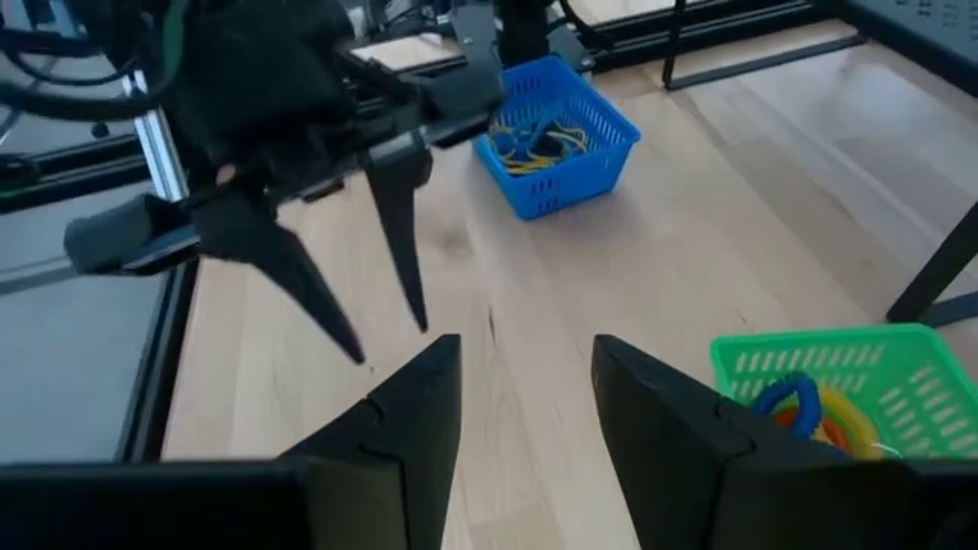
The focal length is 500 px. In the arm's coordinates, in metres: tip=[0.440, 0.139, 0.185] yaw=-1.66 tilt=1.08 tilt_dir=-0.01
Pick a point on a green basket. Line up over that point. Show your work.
Green basket: at (891, 365)
Spot straight below the gripper: below the picture
Gap right in the picture: about 0.185 m
Gap up in the picture: about 0.079 m
Picture right, in the arm's axes = (cos(yaw), sin(yaw)) = (cos(-1.66), sin(-1.66)) = (-0.089, -0.996)
Picture up, in the arm's axes = (-sin(yaw), cos(yaw)) = (0.996, -0.089)
Move = gap right * picture right + gap up * picture up = 0.185 * (-0.089, -0.996) + 0.079 * (0.996, -0.089) = (0.062, -0.191) m
Goal = tip + move = (0.440, 0.139) + (0.062, -0.191) = (0.502, -0.052) m
Distance to move = sqrt(0.062^2 + (-0.191)^2) = 0.201 m
Already lined up (within 0.02 m)? 0.201 >= 0.02, so no
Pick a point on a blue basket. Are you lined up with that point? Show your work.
Blue basket: at (547, 92)
Spot straight below the gripper: below the picture
Gap right in the picture: about 0.025 m
Gap up in the picture: about 0.397 m
Picture right, in the arm's axes = (cos(yaw), sin(yaw)) = (cos(-1.66), sin(-1.66)) = (-0.089, -0.996)
Picture up, in the arm's axes = (-sin(yaw), cos(yaw)) = (0.996, -0.089)
Move = gap right * picture right + gap up * picture up = 0.025 * (-0.089, -0.996) + 0.397 * (0.996, -0.089) = (0.393, -0.060) m
Goal = tip + move = (0.440, 0.139) + (0.393, -0.060) = (0.833, 0.079) m
Distance to move = sqrt(0.393^2 + (-0.060)^2) = 0.398 m
Lined up (within 0.02 m)? 0.398 >= 0.02, so no
